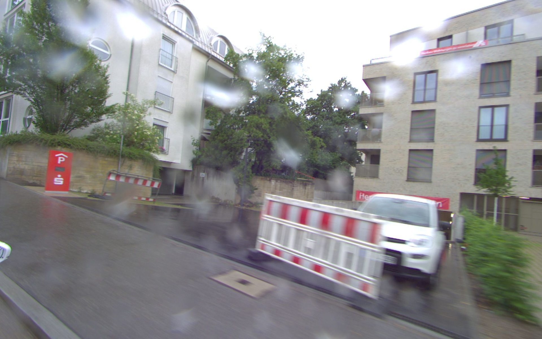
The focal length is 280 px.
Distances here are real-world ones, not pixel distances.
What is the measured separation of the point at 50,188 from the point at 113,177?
75.4 inches

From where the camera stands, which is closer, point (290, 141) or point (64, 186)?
point (64, 186)

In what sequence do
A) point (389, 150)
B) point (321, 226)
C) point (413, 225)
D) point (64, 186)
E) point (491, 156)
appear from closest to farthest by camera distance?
point (321, 226)
point (413, 225)
point (64, 186)
point (491, 156)
point (389, 150)

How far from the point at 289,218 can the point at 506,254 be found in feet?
10.7

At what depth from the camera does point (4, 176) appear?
10821 millimetres

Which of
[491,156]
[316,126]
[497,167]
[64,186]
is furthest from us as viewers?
[316,126]

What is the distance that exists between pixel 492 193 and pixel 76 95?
2279 cm

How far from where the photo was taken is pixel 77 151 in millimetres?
11404

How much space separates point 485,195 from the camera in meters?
17.3

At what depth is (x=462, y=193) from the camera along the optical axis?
19204 millimetres

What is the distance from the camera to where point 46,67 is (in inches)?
479

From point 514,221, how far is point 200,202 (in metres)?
20.8

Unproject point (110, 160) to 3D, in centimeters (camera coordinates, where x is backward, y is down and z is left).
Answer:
(-1252, -73, 725)

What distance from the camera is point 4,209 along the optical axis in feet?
20.8

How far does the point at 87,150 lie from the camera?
1164 cm

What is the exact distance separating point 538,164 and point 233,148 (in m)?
20.9

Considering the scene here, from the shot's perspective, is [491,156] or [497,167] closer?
[497,167]

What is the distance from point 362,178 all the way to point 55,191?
65.7ft

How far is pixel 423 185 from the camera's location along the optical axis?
20.5 meters

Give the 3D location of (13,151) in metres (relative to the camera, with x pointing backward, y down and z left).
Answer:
(-10.81, -0.97, 10.04)

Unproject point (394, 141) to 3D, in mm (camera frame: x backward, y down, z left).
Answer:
(-21815, -2651, -9603)

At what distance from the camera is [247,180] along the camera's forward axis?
63.7 ft

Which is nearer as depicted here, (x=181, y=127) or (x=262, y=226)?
(x=181, y=127)
